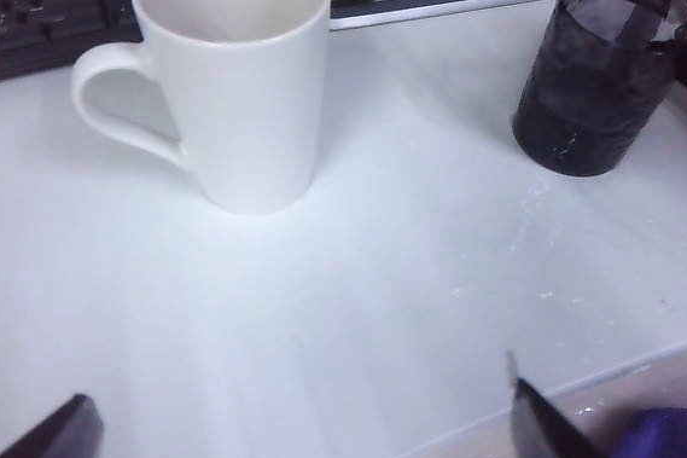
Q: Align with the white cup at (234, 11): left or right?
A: For the white cup at (234, 11), it's left.
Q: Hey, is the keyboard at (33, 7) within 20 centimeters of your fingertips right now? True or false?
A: false
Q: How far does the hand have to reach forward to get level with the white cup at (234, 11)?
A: Something like 231 millimeters.
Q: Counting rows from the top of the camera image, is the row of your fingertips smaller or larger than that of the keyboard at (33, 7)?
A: The row number is larger for the fingertips.
